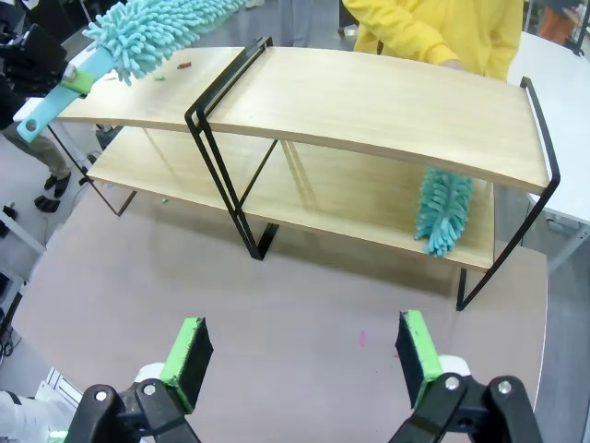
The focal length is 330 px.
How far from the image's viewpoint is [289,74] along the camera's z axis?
16.12 inches

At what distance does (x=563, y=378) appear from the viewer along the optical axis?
0.95 metres

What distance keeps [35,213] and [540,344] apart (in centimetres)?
284.5

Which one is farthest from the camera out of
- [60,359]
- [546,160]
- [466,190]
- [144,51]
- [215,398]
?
[60,359]

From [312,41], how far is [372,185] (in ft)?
9.57

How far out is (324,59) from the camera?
423 mm

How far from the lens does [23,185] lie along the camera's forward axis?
218.3 cm

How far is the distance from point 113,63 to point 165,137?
35.0 centimetres

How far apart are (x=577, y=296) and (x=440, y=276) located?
119.0 centimetres

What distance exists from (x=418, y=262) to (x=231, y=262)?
1.202 feet

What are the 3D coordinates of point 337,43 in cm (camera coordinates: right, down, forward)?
(39.8, -174.3, 281.0)

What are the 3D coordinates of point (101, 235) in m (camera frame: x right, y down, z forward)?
(-0.488, 0.019, 0.741)

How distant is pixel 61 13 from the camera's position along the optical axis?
3.89m

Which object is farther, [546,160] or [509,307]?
[509,307]

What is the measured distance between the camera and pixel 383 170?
0.53 meters

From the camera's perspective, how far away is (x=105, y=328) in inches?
23.89

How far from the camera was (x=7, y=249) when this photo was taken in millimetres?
1836

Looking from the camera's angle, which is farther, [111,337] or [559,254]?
[559,254]

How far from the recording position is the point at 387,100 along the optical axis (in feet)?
1.18

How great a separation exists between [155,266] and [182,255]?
6.6 cm

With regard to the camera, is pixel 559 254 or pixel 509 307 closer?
pixel 509 307

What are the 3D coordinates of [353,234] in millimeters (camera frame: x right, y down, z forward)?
(83, 10, 474)

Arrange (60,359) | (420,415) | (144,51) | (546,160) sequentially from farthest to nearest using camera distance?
(60,359)
(144,51)
(546,160)
(420,415)
